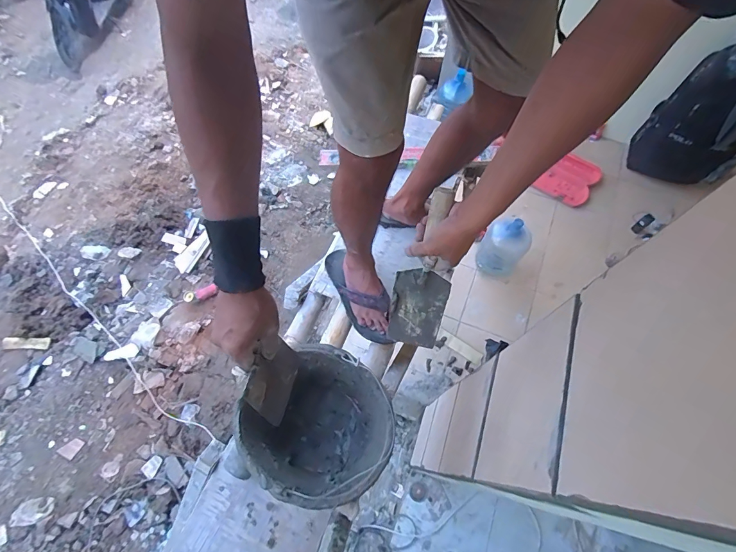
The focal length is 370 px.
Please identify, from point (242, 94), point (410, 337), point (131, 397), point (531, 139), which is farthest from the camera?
point (131, 397)

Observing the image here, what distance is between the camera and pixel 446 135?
2.500 ft

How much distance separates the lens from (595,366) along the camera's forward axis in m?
0.475

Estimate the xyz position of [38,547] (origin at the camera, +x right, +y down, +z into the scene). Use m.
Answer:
(-1.604, 1.321, 1.788)

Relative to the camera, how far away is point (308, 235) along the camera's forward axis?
2639mm

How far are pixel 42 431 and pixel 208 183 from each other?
252.1 centimetres

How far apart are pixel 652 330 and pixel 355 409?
1.967 ft

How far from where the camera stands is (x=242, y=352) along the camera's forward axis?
445mm

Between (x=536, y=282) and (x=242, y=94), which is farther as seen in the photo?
(x=536, y=282)

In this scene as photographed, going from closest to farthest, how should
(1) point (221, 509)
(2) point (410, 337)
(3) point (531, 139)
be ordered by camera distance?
(3) point (531, 139) → (2) point (410, 337) → (1) point (221, 509)

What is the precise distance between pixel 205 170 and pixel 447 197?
327mm

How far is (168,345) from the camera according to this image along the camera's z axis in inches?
89.05

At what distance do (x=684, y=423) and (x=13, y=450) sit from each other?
9.457 ft

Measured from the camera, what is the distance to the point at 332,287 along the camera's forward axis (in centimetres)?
96.6

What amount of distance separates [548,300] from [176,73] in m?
2.444

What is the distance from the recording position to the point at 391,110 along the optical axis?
19.32 inches

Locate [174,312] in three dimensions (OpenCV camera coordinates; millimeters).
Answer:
(-1239, 237, 2353)

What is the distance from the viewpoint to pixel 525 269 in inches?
98.61

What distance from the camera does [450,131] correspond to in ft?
2.468

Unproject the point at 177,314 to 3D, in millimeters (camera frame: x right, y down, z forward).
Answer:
(-1221, 245, 2350)

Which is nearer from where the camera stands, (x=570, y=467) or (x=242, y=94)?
(x=242, y=94)

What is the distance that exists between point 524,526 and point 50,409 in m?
2.680

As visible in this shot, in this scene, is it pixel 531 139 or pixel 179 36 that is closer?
pixel 179 36
